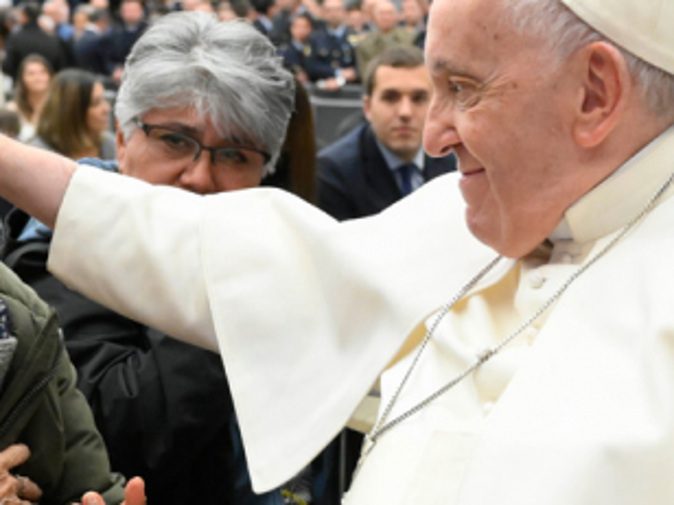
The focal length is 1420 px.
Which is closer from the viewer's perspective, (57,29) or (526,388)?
(526,388)

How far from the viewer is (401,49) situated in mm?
5932

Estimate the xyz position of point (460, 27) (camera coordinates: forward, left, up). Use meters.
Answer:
(1.68, -0.14, 0.26)

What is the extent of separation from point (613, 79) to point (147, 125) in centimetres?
135

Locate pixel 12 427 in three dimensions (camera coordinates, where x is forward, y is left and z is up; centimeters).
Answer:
(210, 49, -26)

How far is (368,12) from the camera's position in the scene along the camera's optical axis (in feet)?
57.8

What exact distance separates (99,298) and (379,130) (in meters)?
3.62

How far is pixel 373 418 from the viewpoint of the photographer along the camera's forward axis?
2.05 meters

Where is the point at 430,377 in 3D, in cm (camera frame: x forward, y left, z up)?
(183, -12, -16)

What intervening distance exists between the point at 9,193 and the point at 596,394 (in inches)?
34.2

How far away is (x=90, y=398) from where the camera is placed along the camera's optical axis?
2505 mm

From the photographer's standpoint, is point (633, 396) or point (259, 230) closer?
point (633, 396)

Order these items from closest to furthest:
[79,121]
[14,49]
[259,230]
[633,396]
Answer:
[633,396], [259,230], [79,121], [14,49]

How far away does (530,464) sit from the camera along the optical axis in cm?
154

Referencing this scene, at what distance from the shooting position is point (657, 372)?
1548 millimetres

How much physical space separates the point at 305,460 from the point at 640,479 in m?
0.50

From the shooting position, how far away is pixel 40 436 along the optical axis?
2.17m

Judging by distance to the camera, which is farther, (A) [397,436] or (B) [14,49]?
(B) [14,49]

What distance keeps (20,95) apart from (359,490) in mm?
8006

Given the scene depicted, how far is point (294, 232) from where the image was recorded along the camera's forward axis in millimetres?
1990

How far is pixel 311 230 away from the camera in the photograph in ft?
6.49

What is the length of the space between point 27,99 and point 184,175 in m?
6.79

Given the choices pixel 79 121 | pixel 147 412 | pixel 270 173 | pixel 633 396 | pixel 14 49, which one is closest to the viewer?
pixel 633 396
